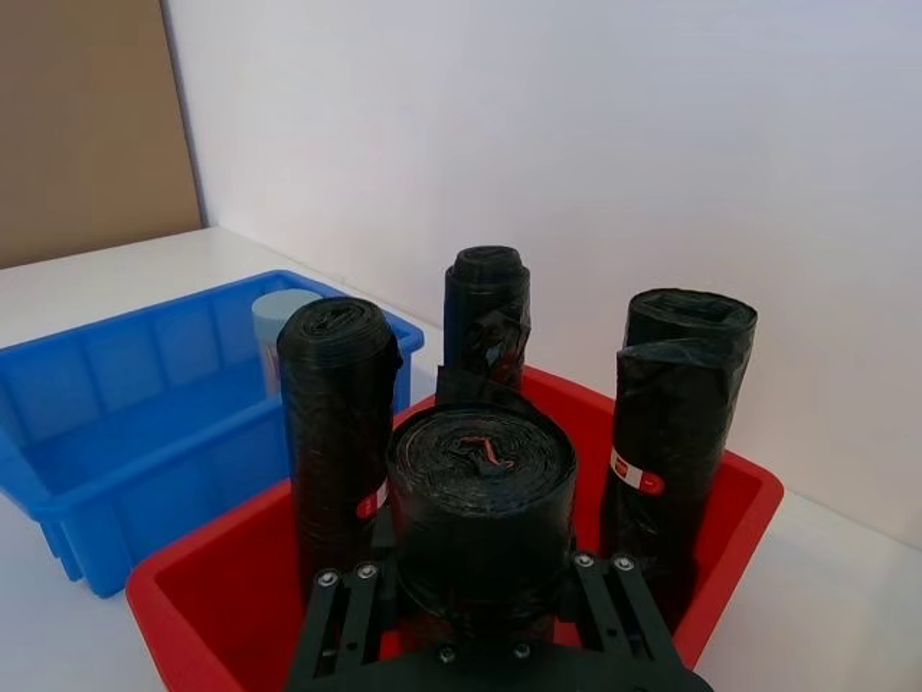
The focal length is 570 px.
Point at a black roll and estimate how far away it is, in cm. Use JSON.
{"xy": [481, 475], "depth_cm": 12.7}
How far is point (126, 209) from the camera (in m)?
0.729
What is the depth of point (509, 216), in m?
0.451
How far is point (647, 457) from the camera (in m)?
0.230
